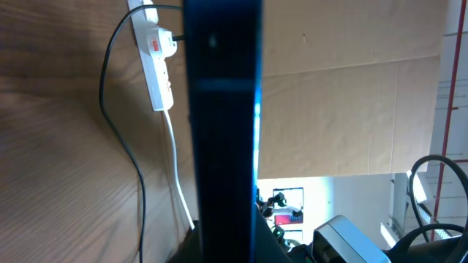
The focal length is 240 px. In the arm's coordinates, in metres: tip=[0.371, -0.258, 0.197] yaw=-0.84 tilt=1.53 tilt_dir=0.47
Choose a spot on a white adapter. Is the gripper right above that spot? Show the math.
White adapter: at (156, 44)
Going straight down, the gripper lands: left of the picture
Gap right in the picture ≈ 0.045 m
Gap up in the picture ≈ 0.366 m
Picture right, in the arm's axes = (cos(yaw), sin(yaw)) = (cos(-0.84), sin(-0.84)) = (0.667, -0.745)
Picture up, in the arm's axes = (-sin(yaw), cos(yaw)) = (0.745, 0.667)
Move = gap right × picture right + gap up × picture up = 0.045 × (0.667, -0.745) + 0.366 × (0.745, 0.667) = (0.303, 0.211) m
New position = tip + move = (0.371, -0.258) + (0.303, 0.211) = (0.674, -0.047) m
Distance to move = √(0.303² + 0.211²) = 0.369 m
Lined up (within 0.02 m)? 0.369 ≥ 0.02, so no
